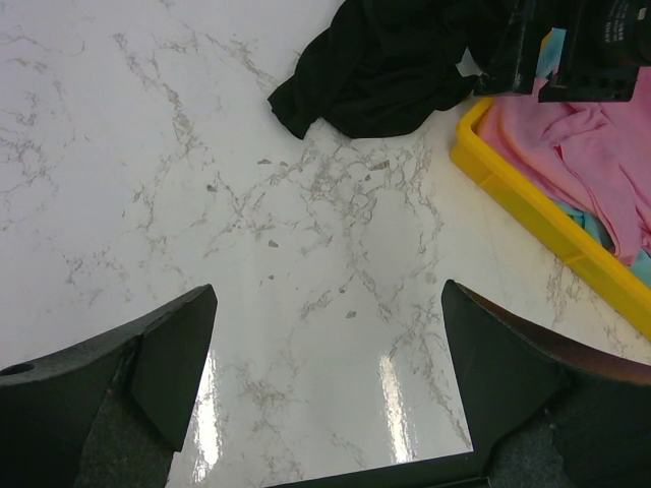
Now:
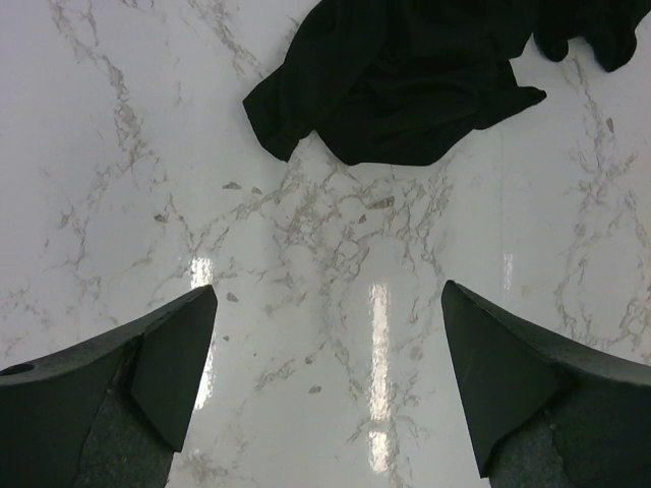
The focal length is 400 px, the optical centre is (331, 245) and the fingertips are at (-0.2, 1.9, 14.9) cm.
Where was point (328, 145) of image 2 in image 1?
[333, 125]
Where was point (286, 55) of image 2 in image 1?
[295, 70]
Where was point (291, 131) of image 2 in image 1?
[305, 115]
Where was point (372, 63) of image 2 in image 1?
[356, 69]
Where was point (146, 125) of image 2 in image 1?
[197, 125]
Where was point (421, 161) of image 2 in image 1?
[405, 130]
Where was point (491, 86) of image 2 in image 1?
[444, 75]
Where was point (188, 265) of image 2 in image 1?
[235, 222]
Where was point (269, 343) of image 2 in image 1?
[307, 278]
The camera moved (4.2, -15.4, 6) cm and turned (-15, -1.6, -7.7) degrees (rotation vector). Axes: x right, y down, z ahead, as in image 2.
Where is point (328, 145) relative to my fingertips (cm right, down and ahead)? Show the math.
In image 1: (333, 125)
Lens distortion: small
With the camera's turn undone = (333, 125) rotated by (15, 1.6, 7.7) degrees = (371, 0)
Disparity in y = 0 - 145 = -145 px
Pixels from centre = 0 - 245 = -245 px
Depth = (focal length * move down - pixels from centre * move ahead) / disparity = (400 * (-15.4) - (-245) * 6) / (-145) = (-6160 - (-1470)) / (-145) = -4690 / (-145) = 32.3 cm
Right of the camera = (x - centre x) * depth / focal length = (328 - 331) * 32.3 / 400 = -0.2 cm
Down from the camera = (y - centre y) * depth / focal length = (145 - 245) * 32.3 / 400 = -8.1 cm
Offset = (right, down, depth) - fingertips = (-0.2, -8.1, 32.3) - (-0.2, 1.9, 14.9) = (0.0, -10.0, 17.4) cm
Between the fingers? no
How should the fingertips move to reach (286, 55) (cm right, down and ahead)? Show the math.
In image 1: (295, 70)
Lens distortion: small
With the camera's turn undone = (295, 70) rotated by (15, 1.6, 7.7) degrees = (337, -77)
Disparity in y = -77 - 55 = -132 px
Pixels from centre = -77 - 245 = -322 px
Depth = (focal length * move down - pixels from centre * move ahead) / disparity = (400 * (-15.4) - (-322) * 6) / (-132) = (-6160 - (-1932)) / (-132) = -4228 / (-132) = 32.0 cm
Right of the camera ~ -3.6 cm
Down from the camera ~ -15.4 cm
Offset = (right, down, depth) - fingertips = (-3.6, -15.4, 32.0) - (-0.2, 1.9, 14.9) = (-3.4, -17.3, 17.1) cm
Between the fingers? no
